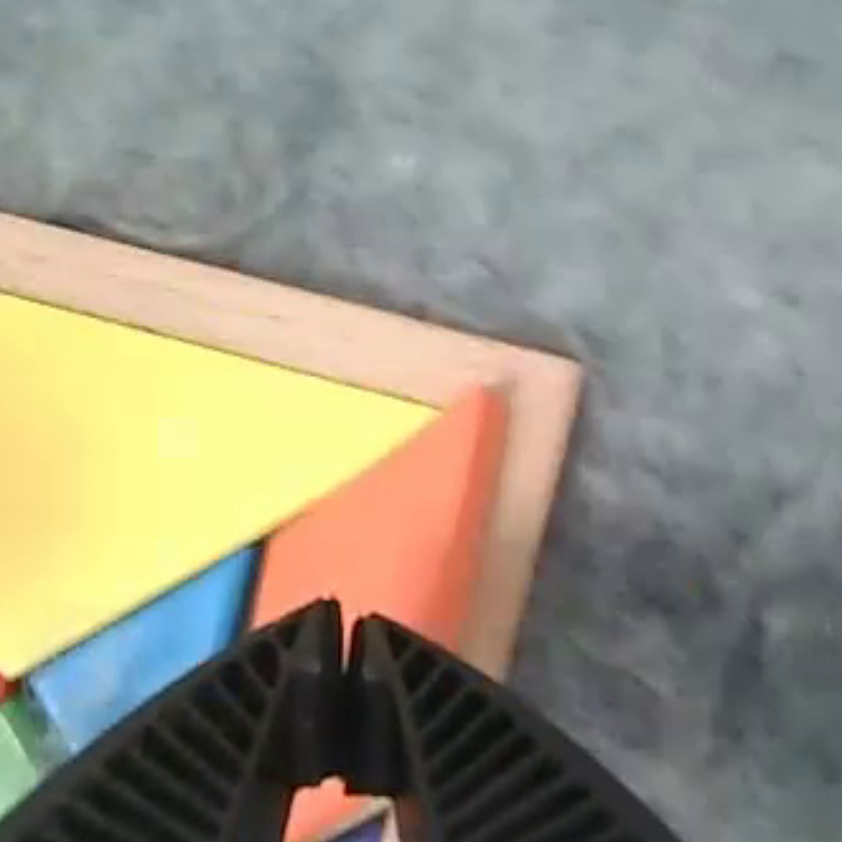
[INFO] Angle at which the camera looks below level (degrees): 82 deg
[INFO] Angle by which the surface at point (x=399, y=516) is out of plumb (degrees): 85 deg
